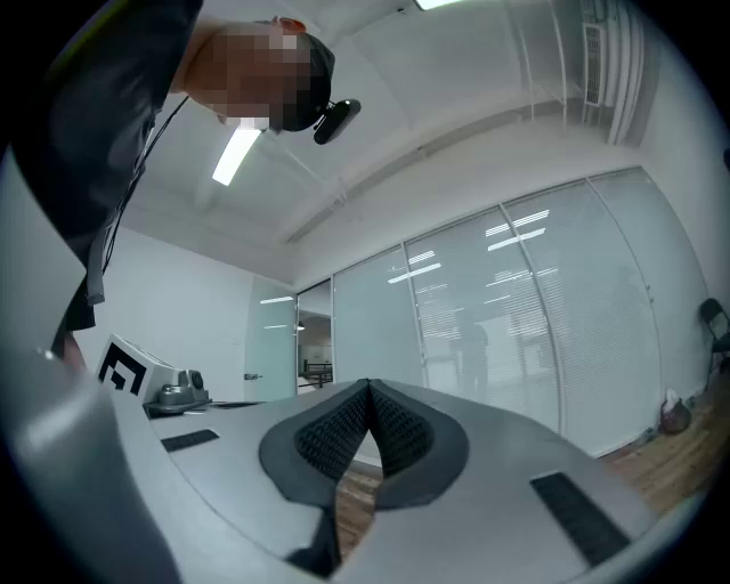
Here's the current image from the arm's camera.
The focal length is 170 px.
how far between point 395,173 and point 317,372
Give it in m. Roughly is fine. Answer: 3.4 m
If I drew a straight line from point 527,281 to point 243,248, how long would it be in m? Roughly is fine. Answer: 3.6 m
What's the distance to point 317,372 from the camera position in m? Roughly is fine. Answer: 2.8 m
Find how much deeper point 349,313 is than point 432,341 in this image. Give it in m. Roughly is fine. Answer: 0.6 m
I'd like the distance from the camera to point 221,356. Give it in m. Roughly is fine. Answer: 1.7 m
